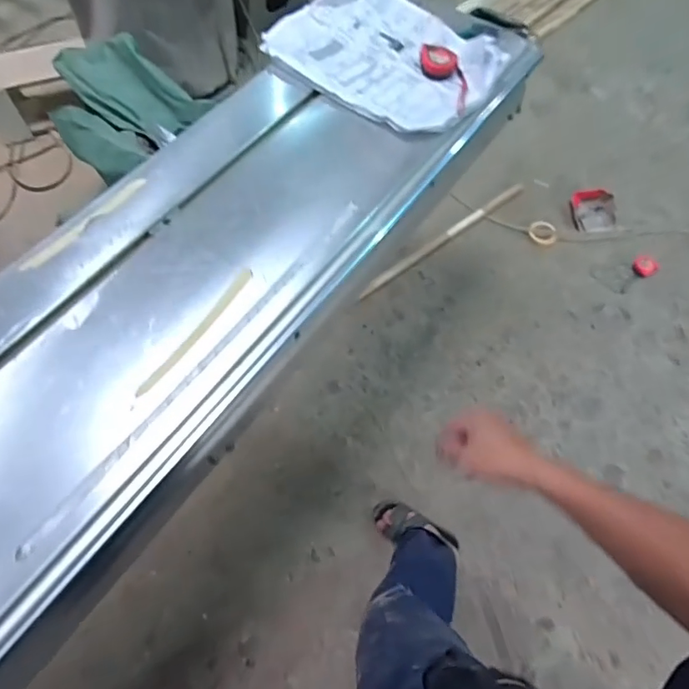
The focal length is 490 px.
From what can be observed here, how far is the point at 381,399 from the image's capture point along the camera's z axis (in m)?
1.621

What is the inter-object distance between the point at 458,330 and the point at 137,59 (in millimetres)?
1379

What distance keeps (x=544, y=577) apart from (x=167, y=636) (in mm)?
1035

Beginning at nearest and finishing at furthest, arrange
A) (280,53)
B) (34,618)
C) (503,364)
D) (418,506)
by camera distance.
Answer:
(34,618) < (280,53) < (418,506) < (503,364)

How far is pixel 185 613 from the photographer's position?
131.9cm

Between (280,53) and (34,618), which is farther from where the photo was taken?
(280,53)

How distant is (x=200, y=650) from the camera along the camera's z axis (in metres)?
1.294

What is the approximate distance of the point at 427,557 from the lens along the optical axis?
1.011m

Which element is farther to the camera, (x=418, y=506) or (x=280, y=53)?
(x=418, y=506)

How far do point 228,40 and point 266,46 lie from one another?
1.274 m

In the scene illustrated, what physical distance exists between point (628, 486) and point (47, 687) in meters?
1.660

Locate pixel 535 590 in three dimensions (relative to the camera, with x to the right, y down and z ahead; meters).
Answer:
(0.536, 0.689, 1.349)

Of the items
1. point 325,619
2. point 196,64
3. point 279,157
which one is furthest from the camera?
point 196,64

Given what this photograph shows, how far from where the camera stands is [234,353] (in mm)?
701

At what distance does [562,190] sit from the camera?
6.581 feet

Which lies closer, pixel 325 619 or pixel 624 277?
pixel 325 619

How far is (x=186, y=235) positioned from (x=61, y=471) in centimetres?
38.5

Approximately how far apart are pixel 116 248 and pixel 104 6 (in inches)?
60.30

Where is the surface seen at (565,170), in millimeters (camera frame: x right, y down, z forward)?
(908, -711, 2013)

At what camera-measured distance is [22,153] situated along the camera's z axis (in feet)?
7.079

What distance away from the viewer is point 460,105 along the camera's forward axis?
946mm

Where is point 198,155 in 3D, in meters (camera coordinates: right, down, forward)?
(-0.252, -0.328, 0.876)

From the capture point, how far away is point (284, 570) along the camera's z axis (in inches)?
54.26
